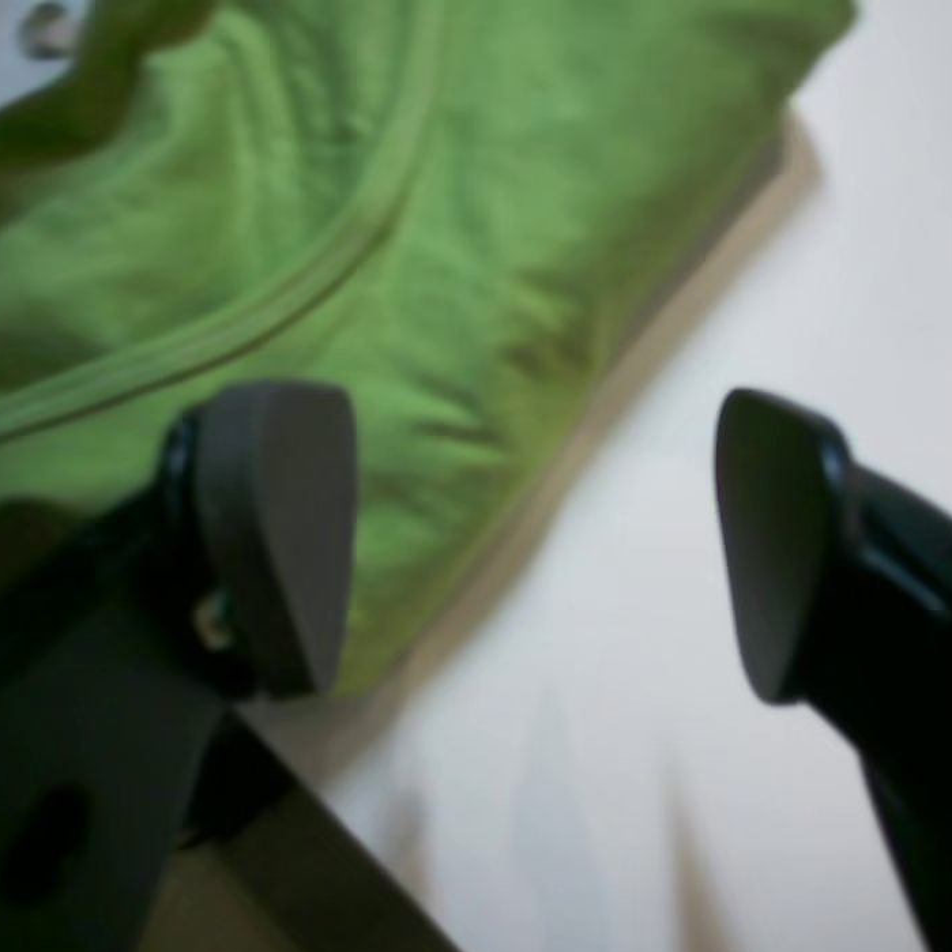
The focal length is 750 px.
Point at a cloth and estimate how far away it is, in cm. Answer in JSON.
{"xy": [371, 195], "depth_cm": 16.7}
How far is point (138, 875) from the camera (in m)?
0.074
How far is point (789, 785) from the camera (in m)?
0.193
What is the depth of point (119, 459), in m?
0.149
